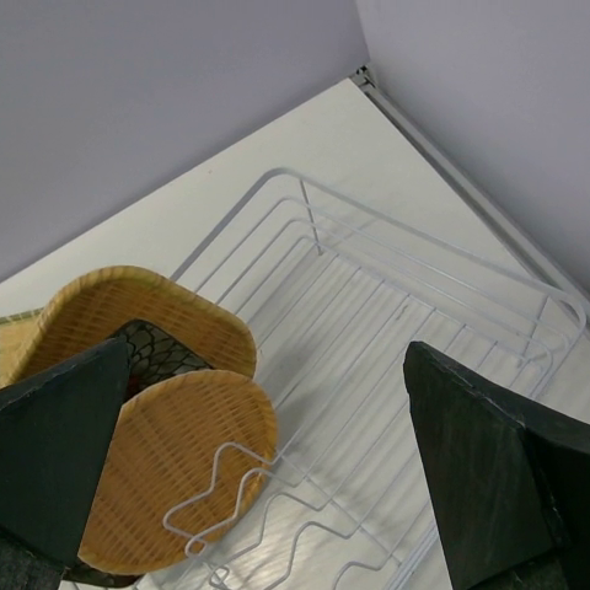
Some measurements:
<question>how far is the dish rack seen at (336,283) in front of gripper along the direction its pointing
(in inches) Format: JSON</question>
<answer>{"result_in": 10.1}</answer>
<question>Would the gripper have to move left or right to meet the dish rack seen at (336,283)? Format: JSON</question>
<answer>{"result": "right"}</answer>
